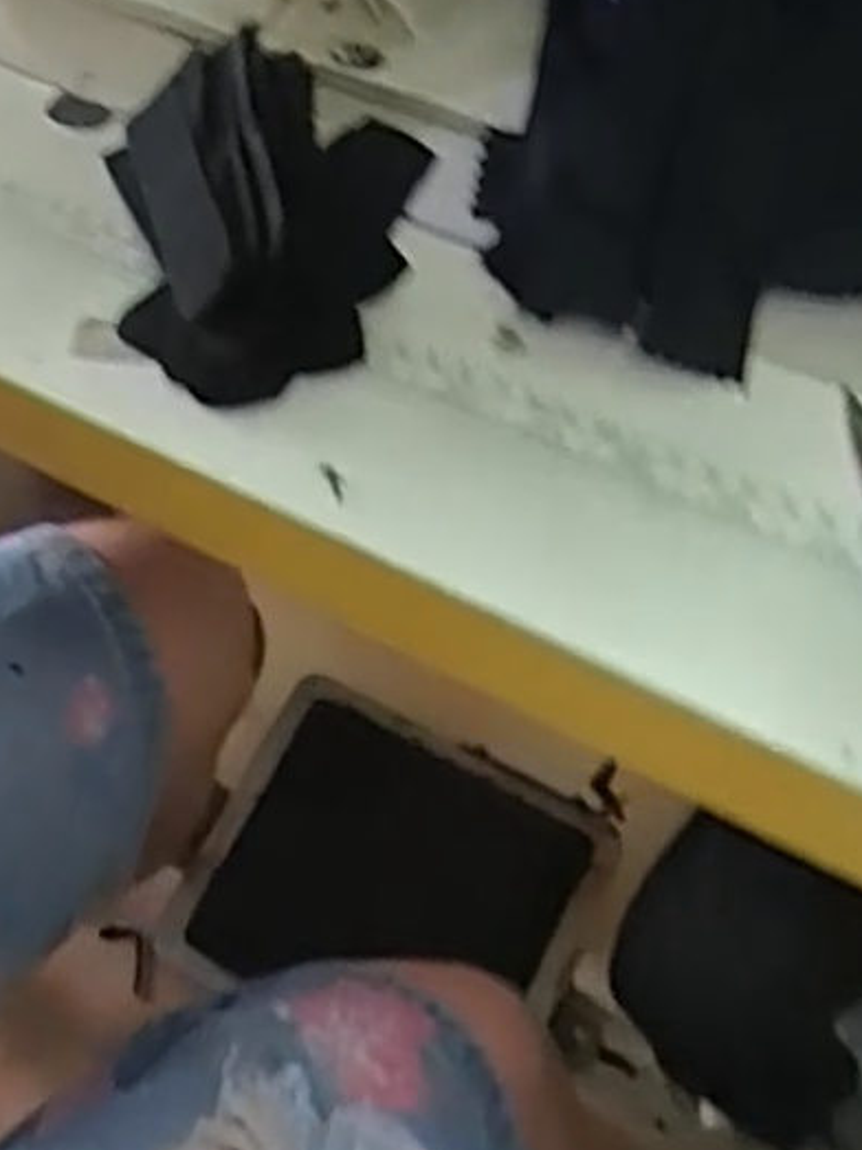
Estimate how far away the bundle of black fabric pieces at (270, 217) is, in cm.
40.4
